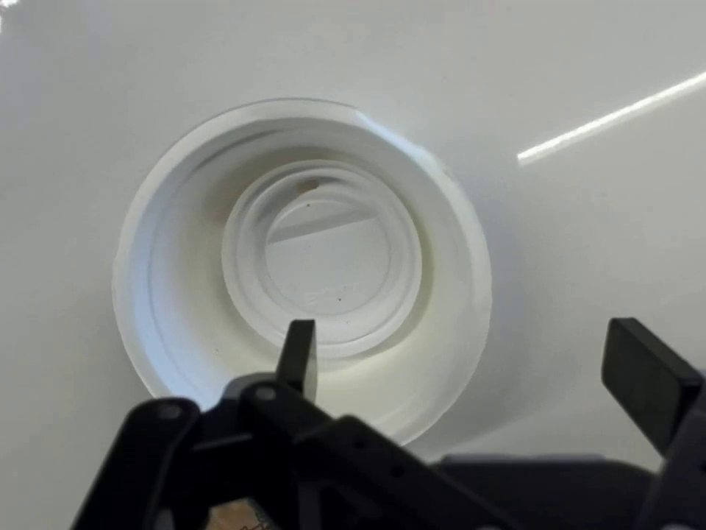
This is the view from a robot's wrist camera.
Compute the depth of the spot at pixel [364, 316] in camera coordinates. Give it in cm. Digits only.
27.2
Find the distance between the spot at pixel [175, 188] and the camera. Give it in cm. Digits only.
22.7
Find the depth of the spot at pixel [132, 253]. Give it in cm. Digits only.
22.5
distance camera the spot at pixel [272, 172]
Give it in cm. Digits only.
25.8
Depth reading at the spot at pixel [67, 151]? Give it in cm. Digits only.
27.3
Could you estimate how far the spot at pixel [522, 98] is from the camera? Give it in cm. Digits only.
25.1
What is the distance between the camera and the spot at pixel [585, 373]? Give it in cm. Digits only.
27.1
